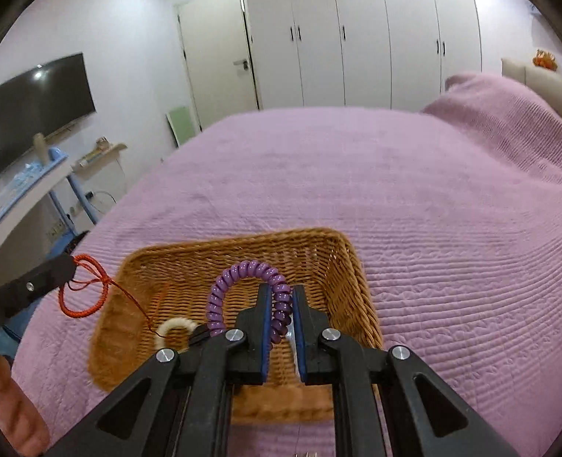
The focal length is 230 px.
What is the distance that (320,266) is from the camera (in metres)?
0.26

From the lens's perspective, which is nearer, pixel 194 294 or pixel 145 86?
pixel 194 294

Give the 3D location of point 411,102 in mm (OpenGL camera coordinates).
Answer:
(1099, 1074, -1467)

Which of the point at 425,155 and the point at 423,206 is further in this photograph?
the point at 425,155

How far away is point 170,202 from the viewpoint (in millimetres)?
471

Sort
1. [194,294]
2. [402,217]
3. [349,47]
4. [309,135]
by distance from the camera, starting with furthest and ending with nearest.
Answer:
[349,47] → [309,135] → [402,217] → [194,294]

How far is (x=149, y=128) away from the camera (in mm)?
1746

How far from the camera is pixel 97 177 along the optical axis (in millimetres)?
1230

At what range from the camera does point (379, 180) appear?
1.455ft

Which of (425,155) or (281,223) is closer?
(281,223)

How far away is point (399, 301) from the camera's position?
0.23 metres

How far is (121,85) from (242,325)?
2.20 meters

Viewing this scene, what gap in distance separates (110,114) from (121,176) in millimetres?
544

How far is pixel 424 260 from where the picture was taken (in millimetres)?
272

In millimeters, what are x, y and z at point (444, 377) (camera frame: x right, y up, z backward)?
(170, -154, -149)

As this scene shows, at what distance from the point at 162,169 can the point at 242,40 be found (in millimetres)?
2092

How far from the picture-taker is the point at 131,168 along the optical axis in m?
1.62

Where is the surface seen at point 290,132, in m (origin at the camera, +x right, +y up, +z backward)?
(0.035, 0.338, -0.750)

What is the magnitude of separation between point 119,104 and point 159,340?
2038 millimetres

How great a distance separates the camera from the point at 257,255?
0.25 meters

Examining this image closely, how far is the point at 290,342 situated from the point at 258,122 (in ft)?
3.12

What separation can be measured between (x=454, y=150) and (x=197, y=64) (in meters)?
2.65

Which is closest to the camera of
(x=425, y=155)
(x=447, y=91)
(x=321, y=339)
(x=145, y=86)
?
(x=321, y=339)
